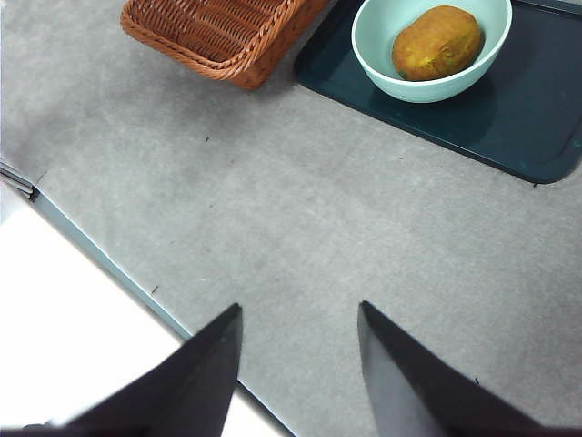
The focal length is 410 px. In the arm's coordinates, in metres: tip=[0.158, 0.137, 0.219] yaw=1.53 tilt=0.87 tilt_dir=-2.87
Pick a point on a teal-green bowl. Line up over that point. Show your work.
Teal-green bowl: pixel (382, 55)
Spot straight below the gripper: (389, 373)
Offset right in the image ≈ 0.020 m
Offset up in the image ≈ 0.264 m
Image right, in the arm's axes = (cos(yaw), sin(yaw)) = (cos(1.53), sin(1.53)) = (0.041, 0.999)
Image up, in the arm's axes = (-sin(yaw), cos(yaw)) = (-0.999, 0.041)
Move = offset right * image right + offset up * image up = 0.020 * (0.041, 0.999) + 0.264 * (-0.999, 0.041) = (-0.263, 0.031) m
Target = tip + move = (0.158, 0.137) + (-0.263, 0.031) = (-0.105, 0.168) m
Length of the move = sqrt((-0.263)^2 + 0.031^2) = 0.265 m
Lined up before the move (within 0.02 m)? 0.265 >= 0.02, so no
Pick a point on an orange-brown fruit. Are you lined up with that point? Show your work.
Orange-brown fruit: pixel (436, 43)
Spot straight below the gripper: (389, 373)
Offset right in the image ≈ 0.064 m
Offset up in the image ≈ 0.238 m
Image right, in the arm's axes = (cos(yaw), sin(yaw)) = (cos(1.53), sin(1.53)) = (0.041, 0.999)
Image up, in the arm's axes = (-sin(yaw), cos(yaw)) = (-0.999, 0.041)
Move = offset right * image right + offset up * image up = 0.064 * (0.041, 0.999) + 0.238 * (-0.999, 0.041) = (-0.235, 0.074) m
Target = tip + move = (0.158, 0.137) + (-0.235, 0.074) = (-0.077, 0.211) m
Length of the move = sqrt((-0.235)^2 + 0.074^2) = 0.246 m
Lined up (within 0.02 m)? 0.246 >= 0.02, so no
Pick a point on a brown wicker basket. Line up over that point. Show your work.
Brown wicker basket: pixel (219, 31)
Spot straight below the gripper: (389, 373)
Offset right in the image ≈ -0.154 m
Offset up in the image ≈ 0.359 m
Image right, in the arm's axes = (cos(yaw), sin(yaw)) = (cos(1.53), sin(1.53)) = (0.041, 0.999)
Image up, in the arm's axes = (-sin(yaw), cos(yaw)) = (-0.999, 0.041)
Move = offset right * image right + offset up * image up = -0.154 * (0.041, 0.999) + 0.359 * (-0.999, 0.041) = (-0.365, -0.139) m
Target = tip + move = (0.158, 0.137) + (-0.365, -0.139) = (-0.207, -0.002) m
Length of the move = sqrt((-0.365)^2 + (-0.139)^2) = 0.391 m
Lined up before the move (within 0.02 m)? 0.391 >= 0.02, so no
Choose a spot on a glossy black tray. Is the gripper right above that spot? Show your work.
Glossy black tray: pixel (509, 119)
Spot straight below the gripper: (389, 373)
Offset right in the image ≈ 0.112 m
Offset up in the image ≈ 0.190 m
Image right, in the arm's axes = (cos(yaw), sin(yaw)) = (cos(1.53), sin(1.53)) = (0.041, 0.999)
Image up, in the arm's axes = (-sin(yaw), cos(yaw)) = (-0.999, 0.041)
Move = offset right * image right + offset up * image up = 0.112 * (0.041, 0.999) + 0.190 * (-0.999, 0.041) = (-0.185, 0.120) m
Target = tip + move = (0.158, 0.137) + (-0.185, 0.120) = (-0.027, 0.257) m
Length of the move = sqrt((-0.185)^2 + 0.120^2) = 0.221 m
Lined up (within 0.02 m)? 0.221 >= 0.02, so no
